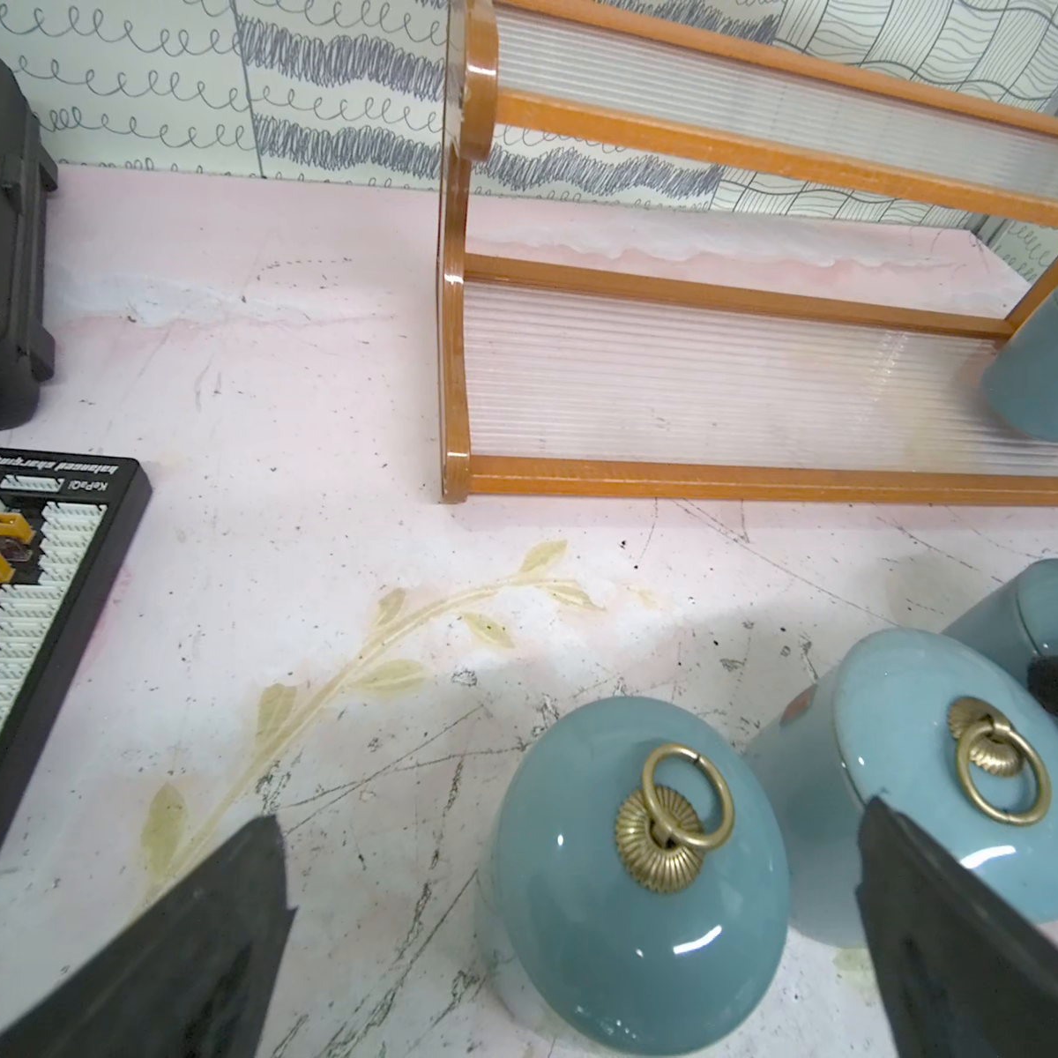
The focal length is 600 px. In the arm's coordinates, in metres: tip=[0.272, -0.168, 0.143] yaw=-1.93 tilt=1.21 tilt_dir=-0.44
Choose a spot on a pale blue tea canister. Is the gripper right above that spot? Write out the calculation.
Pale blue tea canister: at (631, 879)
Where the gripper would land: (528, 919)
Offset right in the picture ~ 0.021 m
Offset up in the picture ~ 0.006 m
Picture right, in the arm's axes = (cos(yaw), sin(yaw)) = (cos(-1.93), sin(-1.93)) = (-0.352, -0.936)
Picture up, in the arm's axes = (-sin(yaw), cos(yaw)) = (0.936, -0.352)
Move = offset right * picture right + offset up * picture up = 0.021 * (-0.352, -0.936) + 0.006 * (0.936, -0.352) = (-0.002, -0.022) m
Target = tip + move = (0.272, -0.168) + (-0.002, -0.022) = (0.270, -0.190) m
Length of the move = sqrt((-0.002)**2 + (-0.022)**2) = 0.022 m
Lined up (within 0.02 m)? 0.022 >= 0.02, so no
